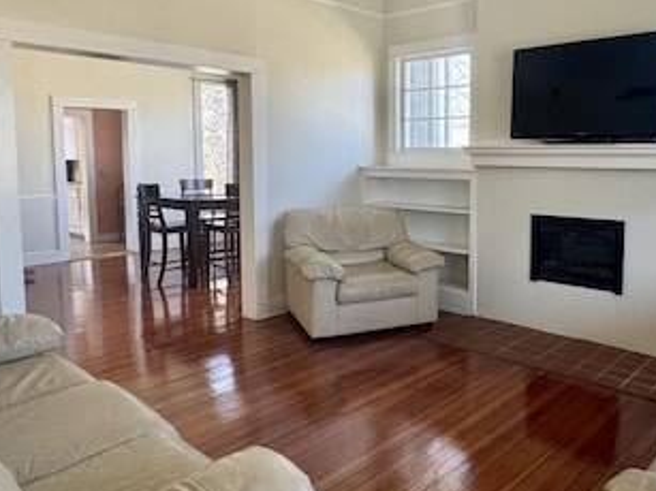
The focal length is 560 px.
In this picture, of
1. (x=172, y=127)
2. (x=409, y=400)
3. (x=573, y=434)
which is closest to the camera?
(x=573, y=434)

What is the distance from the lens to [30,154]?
25.0 feet

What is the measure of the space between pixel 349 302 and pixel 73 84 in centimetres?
546

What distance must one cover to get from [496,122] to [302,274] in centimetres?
199

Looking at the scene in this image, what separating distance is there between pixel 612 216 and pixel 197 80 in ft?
21.2

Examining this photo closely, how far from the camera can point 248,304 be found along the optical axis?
490 centimetres

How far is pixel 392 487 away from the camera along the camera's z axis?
7.87 feet

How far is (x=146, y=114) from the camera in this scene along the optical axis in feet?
26.7

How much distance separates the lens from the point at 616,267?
147 inches

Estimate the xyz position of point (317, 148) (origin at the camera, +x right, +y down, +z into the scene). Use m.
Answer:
(-0.05, -0.89, 5.03)

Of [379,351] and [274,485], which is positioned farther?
[379,351]

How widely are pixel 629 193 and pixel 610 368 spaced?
3.89 feet

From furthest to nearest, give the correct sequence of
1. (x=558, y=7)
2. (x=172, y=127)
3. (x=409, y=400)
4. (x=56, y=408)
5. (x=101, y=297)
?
(x=172, y=127) → (x=101, y=297) → (x=558, y=7) → (x=409, y=400) → (x=56, y=408)

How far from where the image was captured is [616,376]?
329cm

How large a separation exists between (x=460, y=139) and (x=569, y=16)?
1.50 meters

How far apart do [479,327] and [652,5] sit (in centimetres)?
264

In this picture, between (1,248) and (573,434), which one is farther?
(1,248)

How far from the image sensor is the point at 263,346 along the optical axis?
4202 millimetres

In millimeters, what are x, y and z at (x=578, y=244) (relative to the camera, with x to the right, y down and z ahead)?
(1877, -14, 3948)

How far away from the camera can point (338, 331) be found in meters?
4.13

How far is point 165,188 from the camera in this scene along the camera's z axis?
8.34 m

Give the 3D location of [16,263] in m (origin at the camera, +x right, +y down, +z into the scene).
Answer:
(-1.77, 0.08, 3.62)

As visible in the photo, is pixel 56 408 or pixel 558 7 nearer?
pixel 56 408
